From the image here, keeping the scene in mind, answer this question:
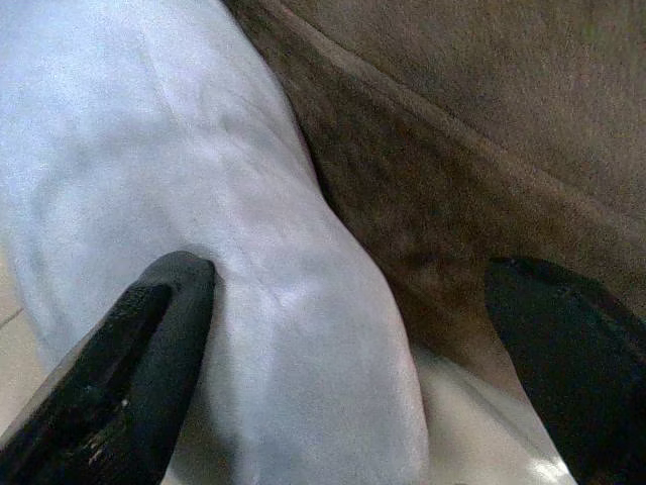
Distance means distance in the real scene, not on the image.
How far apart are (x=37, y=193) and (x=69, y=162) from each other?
12 mm

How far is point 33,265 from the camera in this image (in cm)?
11.6

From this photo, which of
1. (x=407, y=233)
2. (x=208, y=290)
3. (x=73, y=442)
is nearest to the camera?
(x=73, y=442)

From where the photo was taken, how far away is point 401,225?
0.187 metres

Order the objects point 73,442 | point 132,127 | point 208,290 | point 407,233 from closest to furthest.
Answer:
point 73,442 → point 208,290 → point 132,127 → point 407,233

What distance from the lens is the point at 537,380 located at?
8.6 centimetres

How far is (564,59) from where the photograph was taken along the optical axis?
0.098 metres

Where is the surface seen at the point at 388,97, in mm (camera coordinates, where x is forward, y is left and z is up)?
(137, -22, 48)

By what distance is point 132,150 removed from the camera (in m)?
0.119

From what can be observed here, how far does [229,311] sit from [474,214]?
9.1cm

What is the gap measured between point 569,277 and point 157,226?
10.0 cm

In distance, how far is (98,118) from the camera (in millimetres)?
123

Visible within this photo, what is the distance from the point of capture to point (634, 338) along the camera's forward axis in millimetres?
64

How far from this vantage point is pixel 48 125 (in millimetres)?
124

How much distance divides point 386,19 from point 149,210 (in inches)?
3.55

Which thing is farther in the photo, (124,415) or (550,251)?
(550,251)

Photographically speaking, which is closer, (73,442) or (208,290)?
(73,442)

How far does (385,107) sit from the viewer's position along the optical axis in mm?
141

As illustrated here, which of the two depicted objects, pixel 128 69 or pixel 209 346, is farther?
pixel 128 69

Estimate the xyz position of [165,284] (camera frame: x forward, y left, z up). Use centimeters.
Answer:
(7.9, 3.0, -0.9)

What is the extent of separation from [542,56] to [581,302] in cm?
6.4

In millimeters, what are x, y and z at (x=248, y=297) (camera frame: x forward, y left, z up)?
(103, 18, -15)

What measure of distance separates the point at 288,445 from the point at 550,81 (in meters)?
0.109
